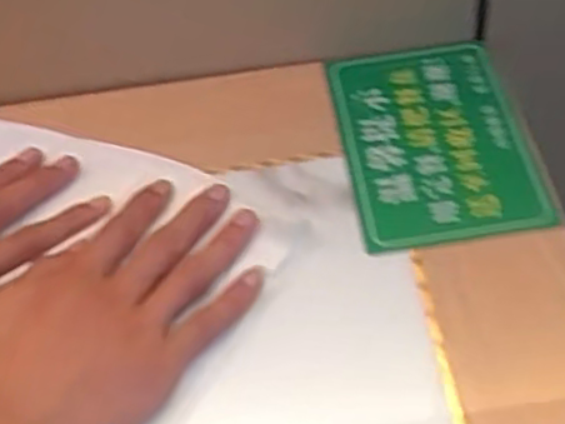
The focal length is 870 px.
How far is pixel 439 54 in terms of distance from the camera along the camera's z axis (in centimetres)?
48.8

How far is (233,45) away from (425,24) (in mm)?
108

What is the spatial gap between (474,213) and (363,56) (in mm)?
124

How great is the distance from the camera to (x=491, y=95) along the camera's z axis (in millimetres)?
468

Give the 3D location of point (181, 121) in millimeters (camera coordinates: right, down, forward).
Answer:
(-54, -49, 475)

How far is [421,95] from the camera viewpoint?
47.5 cm

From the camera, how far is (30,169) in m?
0.46

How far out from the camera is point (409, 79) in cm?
48.2

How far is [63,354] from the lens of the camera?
1.174 ft

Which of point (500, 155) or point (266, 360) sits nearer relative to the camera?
point (266, 360)

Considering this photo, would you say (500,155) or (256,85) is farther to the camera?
(256,85)

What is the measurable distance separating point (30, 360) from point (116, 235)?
8.6cm

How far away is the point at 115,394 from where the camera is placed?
0.36m

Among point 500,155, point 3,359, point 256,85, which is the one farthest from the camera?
point 256,85

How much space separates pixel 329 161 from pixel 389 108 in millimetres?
49

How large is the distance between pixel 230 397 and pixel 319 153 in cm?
14.6

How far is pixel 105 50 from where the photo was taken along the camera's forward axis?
0.48m

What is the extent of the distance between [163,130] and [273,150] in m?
0.06

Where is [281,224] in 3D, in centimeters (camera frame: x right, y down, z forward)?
(0.0, 0.6, 42.6)

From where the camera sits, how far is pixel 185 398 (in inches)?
14.56

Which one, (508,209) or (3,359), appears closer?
(3,359)

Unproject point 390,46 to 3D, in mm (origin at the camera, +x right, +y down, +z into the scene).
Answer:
(61, -94, 493)

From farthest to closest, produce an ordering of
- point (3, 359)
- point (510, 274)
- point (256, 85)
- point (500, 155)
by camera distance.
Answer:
point (256, 85) > point (500, 155) > point (510, 274) > point (3, 359)
